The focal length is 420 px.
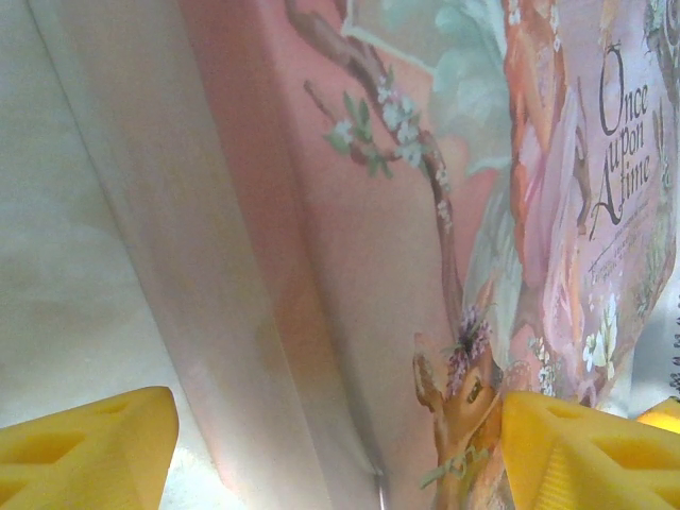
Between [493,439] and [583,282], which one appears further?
[583,282]

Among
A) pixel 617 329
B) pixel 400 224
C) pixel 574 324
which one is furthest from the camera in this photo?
pixel 617 329

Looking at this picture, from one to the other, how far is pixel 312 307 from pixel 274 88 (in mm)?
28

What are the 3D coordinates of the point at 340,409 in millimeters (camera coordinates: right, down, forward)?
(1, 22, 62)

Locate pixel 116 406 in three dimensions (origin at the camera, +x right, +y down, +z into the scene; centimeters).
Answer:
(-4.3, 2.9, 8.1)

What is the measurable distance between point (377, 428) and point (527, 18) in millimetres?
82

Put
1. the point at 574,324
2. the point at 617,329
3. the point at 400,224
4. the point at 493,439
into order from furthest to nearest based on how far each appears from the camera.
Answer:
the point at 617,329
the point at 574,324
the point at 493,439
the point at 400,224

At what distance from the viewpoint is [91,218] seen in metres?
0.109

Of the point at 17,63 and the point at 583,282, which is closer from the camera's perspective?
the point at 17,63

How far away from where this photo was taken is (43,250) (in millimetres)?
102

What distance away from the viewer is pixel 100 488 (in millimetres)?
66

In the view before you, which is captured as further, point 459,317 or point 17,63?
point 17,63

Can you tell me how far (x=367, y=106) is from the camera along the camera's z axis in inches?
2.13

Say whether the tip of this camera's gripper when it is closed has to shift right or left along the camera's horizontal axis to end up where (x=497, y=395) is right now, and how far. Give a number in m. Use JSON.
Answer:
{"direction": "right", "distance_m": 0.034}

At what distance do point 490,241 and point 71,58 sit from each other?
4.11 inches

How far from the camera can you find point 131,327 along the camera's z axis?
0.118 m

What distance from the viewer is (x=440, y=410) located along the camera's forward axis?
73 mm

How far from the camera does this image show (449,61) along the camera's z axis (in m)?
0.065

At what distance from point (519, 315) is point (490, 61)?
0.052 m

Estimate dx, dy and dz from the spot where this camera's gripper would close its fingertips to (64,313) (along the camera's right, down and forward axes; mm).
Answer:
(-70, -20, 12)

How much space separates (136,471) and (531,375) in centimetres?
8.8

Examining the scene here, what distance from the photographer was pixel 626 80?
0.435 ft

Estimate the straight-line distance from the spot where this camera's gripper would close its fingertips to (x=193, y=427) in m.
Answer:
0.064

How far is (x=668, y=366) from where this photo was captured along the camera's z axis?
621 mm

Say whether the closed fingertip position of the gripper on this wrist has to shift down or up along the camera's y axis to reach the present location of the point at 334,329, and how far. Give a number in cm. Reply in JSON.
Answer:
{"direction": "up", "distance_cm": 2.4}

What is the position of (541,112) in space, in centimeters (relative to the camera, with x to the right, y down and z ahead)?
(4.5, -3.2, 9.0)

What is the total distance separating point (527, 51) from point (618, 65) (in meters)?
0.067
